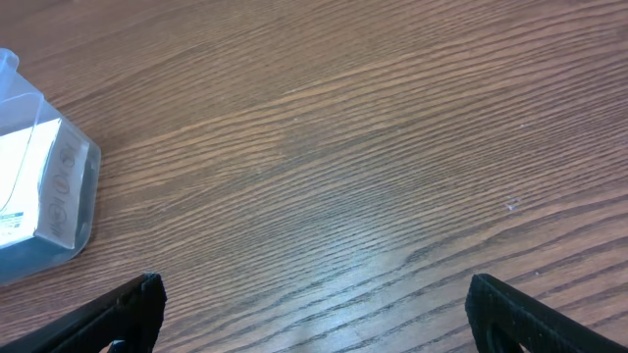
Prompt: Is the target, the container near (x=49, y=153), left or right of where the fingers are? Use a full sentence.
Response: Measured against the claw, the container lies left.

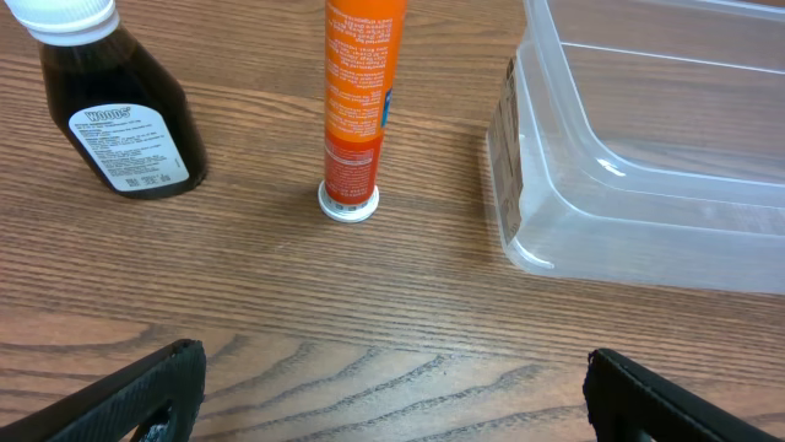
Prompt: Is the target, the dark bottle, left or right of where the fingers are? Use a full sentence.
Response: Measured against the claw, the dark bottle lies left.

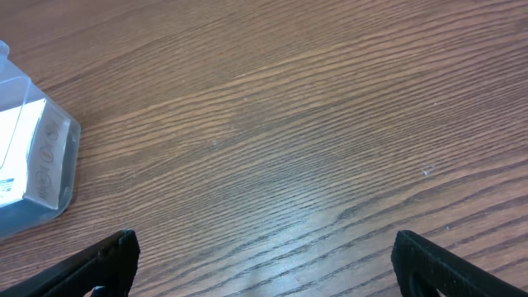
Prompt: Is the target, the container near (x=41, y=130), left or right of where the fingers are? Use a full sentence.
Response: Measured against the claw, the container lies left.

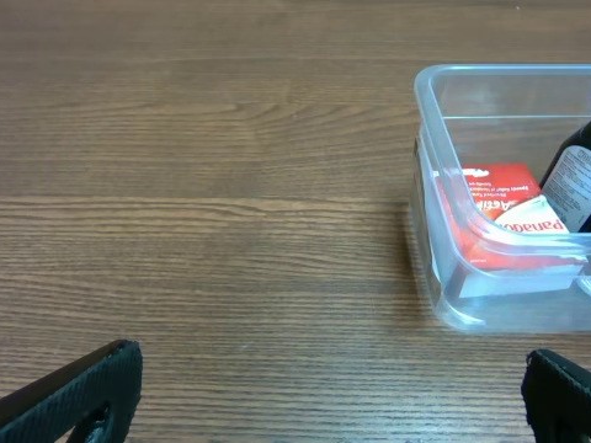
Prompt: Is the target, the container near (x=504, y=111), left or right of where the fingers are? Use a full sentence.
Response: Measured against the claw, the container lies right.

